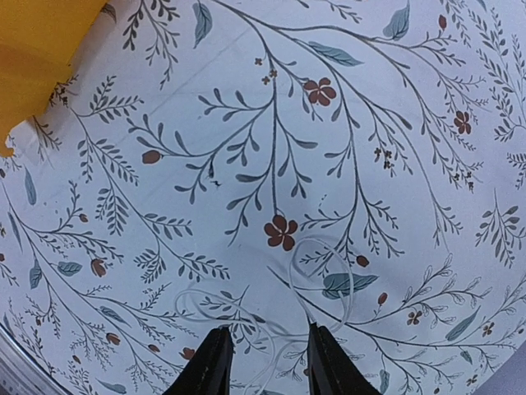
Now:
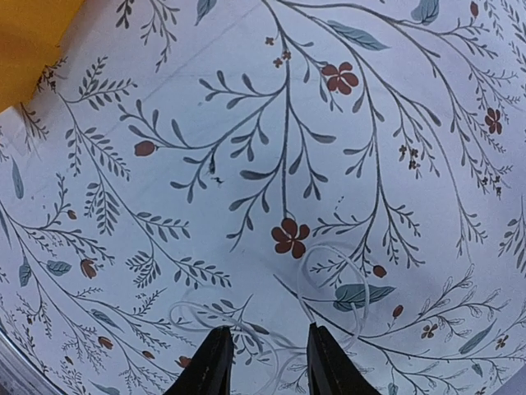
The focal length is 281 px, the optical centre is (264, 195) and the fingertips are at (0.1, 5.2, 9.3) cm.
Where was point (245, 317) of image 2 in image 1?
[243, 306]
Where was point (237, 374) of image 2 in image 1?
[238, 364]
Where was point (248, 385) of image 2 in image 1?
[248, 375]
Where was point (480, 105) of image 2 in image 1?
[449, 109]
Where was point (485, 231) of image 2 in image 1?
[460, 223]
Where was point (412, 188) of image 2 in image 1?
[388, 185]
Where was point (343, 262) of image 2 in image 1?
[329, 253]
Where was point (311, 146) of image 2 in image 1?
[296, 151]
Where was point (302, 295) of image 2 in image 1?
[293, 284]
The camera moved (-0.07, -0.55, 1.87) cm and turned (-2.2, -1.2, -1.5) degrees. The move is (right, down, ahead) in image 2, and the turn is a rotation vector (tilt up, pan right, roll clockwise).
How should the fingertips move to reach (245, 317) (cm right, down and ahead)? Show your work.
Same point in image 1: (243, 306)
Lens distortion: small
Without the rotation = (243, 306) rotated by (2.2, 1.2, 1.5) degrees = (246, 293)
Shift in y = 293 - 317 = -24 px
Pixels from centre = 293 - 195 = 98 px
Depth = (focal length * move down - pixels from centre * move ahead) / shift = (281 * (-0.55) - 98 * 1.87) / (-24) = (-154.55 - 183.26) / (-24) = -337.81 / (-24) = 14.1 cm
Right of the camera: about -1.0 cm
Down from the camera: about 6.5 cm
From the fingertips = (right, down, depth) - fingertips = (-1.0, 6.5, 14.1) - (0.1, 5.2, 9.3) = (-1.1, 1.3, 4.8) cm
Would the fingertips close on that exact spot? no
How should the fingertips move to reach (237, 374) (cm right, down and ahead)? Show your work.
Same point in image 1: (238, 364)
Lens distortion: too large to triangulate
Depth: about 14.7 cm
Right of the camera: about -1.6 cm
Down from the camera: about 10.9 cm
From the fingertips = (right, down, depth) - fingertips = (-1.6, 10.9, 14.7) - (0.1, 5.2, 9.3) = (-1.7, 5.7, 5.4) cm
Would the fingertips close on that exact spot? no
